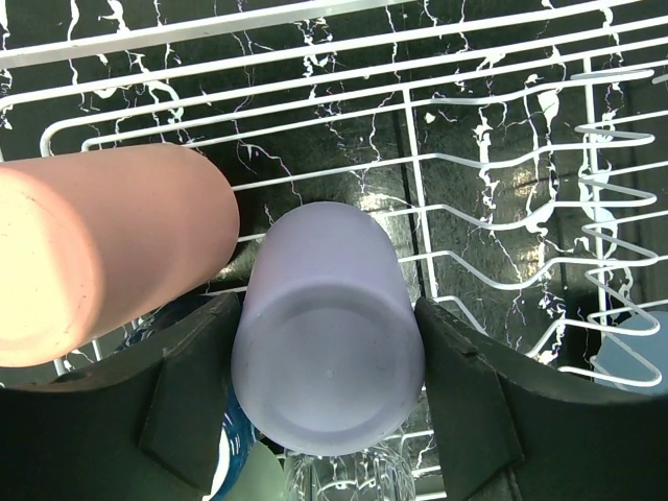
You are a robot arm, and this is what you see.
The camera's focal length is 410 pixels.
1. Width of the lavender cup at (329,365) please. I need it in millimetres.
roughly 53mm
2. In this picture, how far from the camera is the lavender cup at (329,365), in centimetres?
I'd estimate 11.8cm.
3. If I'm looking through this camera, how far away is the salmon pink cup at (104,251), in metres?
Roughly 0.119m.
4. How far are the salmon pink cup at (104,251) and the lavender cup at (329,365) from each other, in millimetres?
Approximately 74mm.
